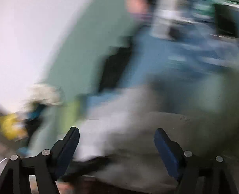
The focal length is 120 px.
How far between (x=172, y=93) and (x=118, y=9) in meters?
0.645

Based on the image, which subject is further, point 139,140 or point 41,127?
point 41,127

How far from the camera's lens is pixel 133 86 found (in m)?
0.407

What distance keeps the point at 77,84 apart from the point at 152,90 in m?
0.689

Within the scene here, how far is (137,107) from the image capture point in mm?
346

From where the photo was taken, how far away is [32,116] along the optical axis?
32.15 inches

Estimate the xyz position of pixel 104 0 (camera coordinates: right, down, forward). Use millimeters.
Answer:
(-88, -600, 570)

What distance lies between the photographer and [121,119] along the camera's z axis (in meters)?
0.376

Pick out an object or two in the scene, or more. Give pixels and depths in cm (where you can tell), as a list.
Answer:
- sweater (144, 132)
- folded green garment (69, 113): 78.0 cm

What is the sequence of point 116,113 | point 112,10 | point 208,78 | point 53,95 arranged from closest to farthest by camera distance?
point 208,78
point 116,113
point 112,10
point 53,95

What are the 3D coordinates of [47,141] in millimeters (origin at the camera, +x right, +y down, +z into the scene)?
(-501, 314, 704)

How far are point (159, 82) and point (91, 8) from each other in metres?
0.654

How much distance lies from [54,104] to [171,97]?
3.078 feet

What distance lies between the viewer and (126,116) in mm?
360

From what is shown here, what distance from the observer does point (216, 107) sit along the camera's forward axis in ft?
0.564

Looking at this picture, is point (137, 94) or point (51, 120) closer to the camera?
point (137, 94)

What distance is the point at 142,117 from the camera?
1.019ft

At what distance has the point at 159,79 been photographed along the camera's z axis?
0.324 metres
